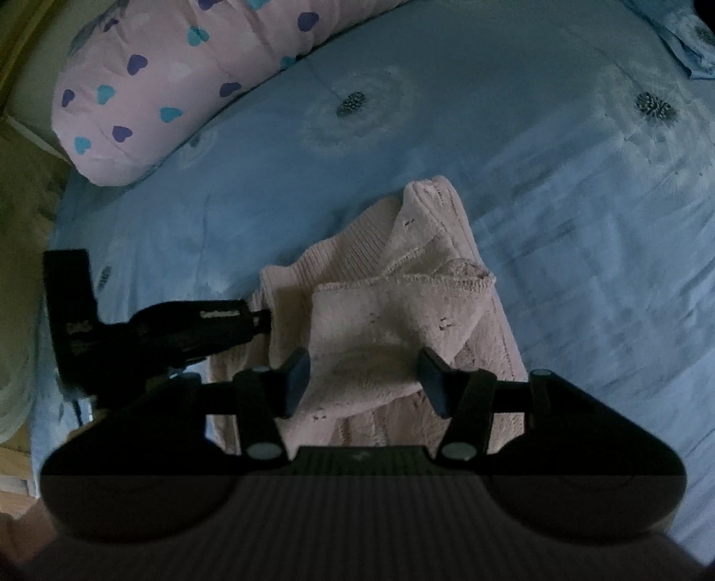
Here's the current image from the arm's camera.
Find the real distance, not the image one, between the point at [428, 32] and the point at [461, 174]. (in cm) Answer: About 31.7 cm
the point at [606, 158] further from lens than the point at [147, 282] Answer: No
please estimate depth for the point at [524, 216]
(in cm) Answer: About 24.2 cm
What's the depth of the point at [461, 174] in this frame? (in cm) Answer: About 28.6 cm
Which object has the greater depth, the point at [428, 32] or the point at [495, 204]? Answer: The point at [428, 32]
Need depth of the point at [152, 231] from the camera. (in cm) Answer: About 49.8 cm
